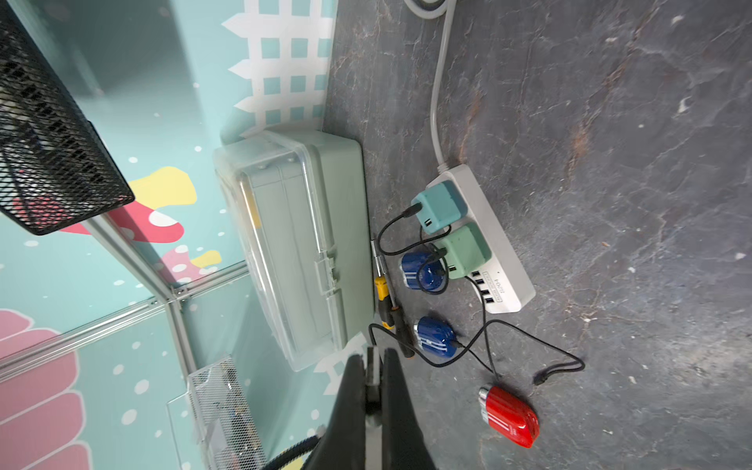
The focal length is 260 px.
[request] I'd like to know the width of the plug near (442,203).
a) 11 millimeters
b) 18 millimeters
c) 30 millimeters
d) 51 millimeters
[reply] d
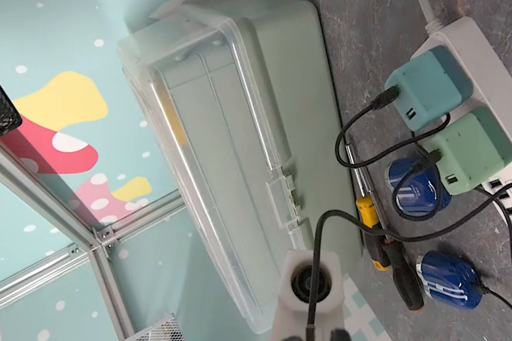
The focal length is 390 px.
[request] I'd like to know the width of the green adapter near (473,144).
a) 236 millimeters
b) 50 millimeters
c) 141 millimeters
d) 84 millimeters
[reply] b
